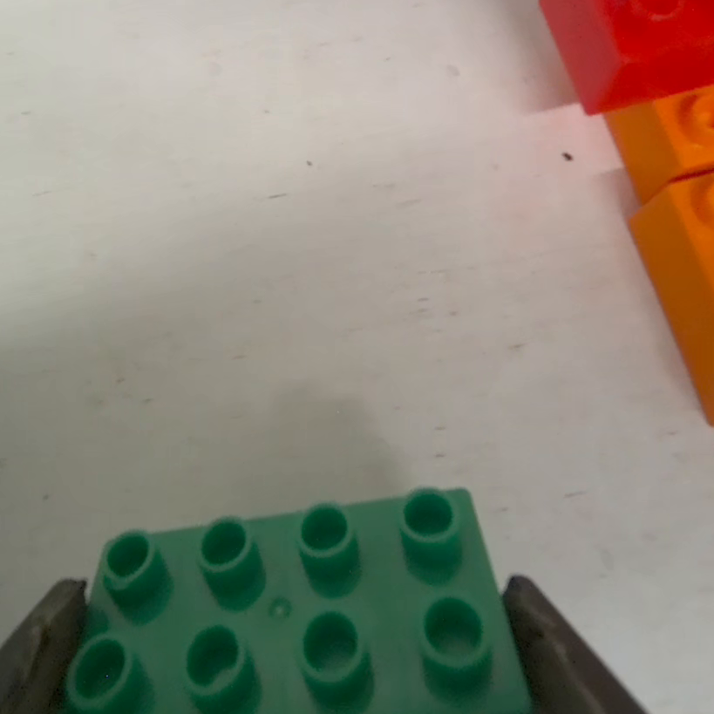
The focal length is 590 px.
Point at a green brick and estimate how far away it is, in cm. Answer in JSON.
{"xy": [321, 604], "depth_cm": 7.7}
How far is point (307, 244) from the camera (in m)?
0.145
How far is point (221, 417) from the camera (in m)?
0.134
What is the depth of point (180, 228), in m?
0.148
